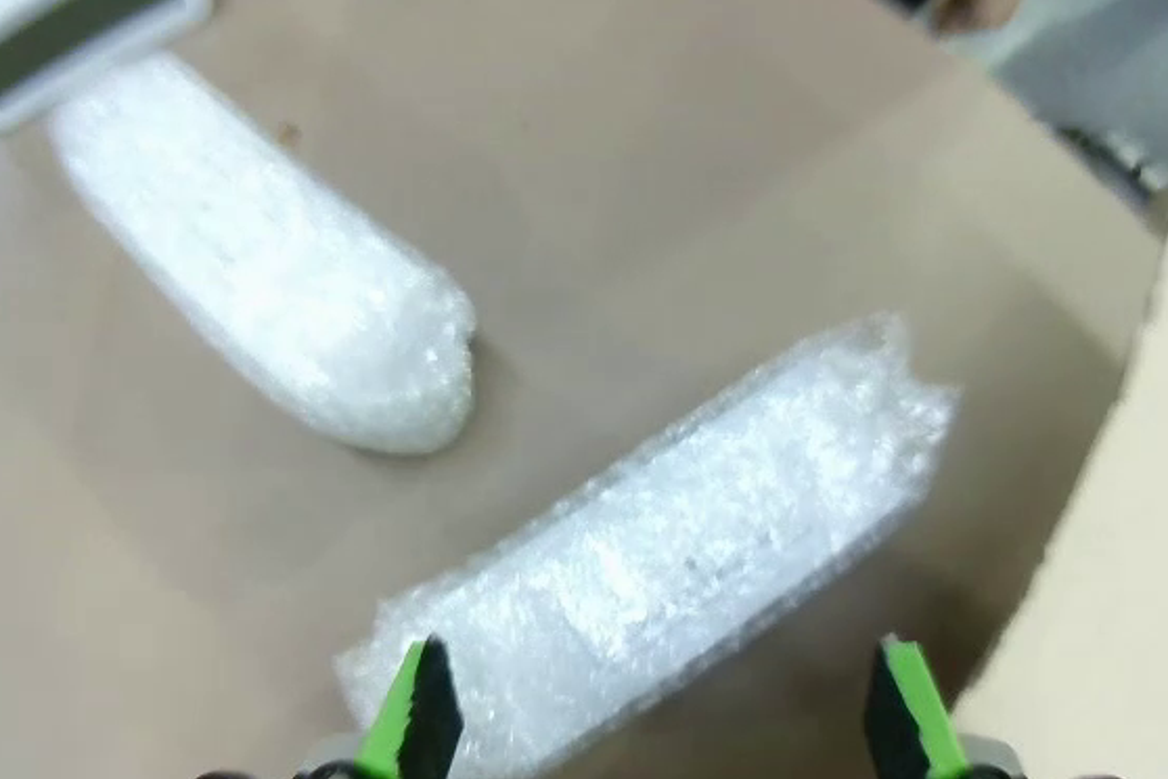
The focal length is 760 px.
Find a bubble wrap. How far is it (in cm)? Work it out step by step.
Location: (679, 549)
Opposite edges: (603, 473), (717, 656)
Apparent span = √((717 − 603)² + (656 − 473)²) = 216 px
True span ≈ 5.3 cm
Depth = focal length × true span ÷ apparent span = 760 × 5.3 ÷ 216 = 18.6 cm
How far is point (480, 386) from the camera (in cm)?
26.2
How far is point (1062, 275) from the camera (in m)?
0.296
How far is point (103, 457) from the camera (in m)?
0.243
